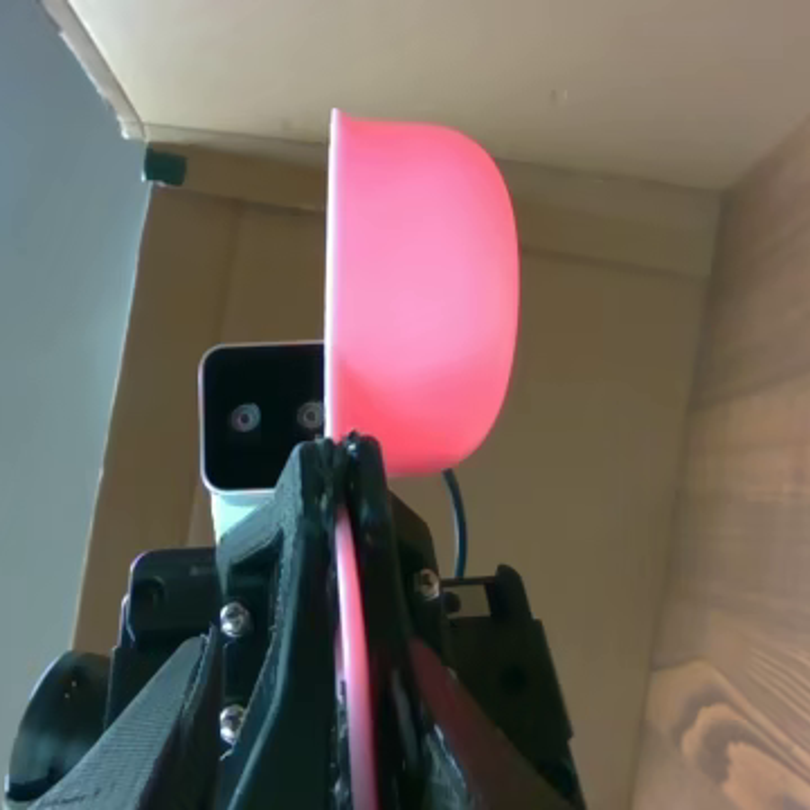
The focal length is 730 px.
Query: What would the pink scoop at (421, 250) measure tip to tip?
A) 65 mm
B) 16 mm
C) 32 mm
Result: A
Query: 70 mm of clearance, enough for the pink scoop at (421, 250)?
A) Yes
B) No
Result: A
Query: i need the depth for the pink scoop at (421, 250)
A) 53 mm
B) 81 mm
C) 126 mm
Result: C
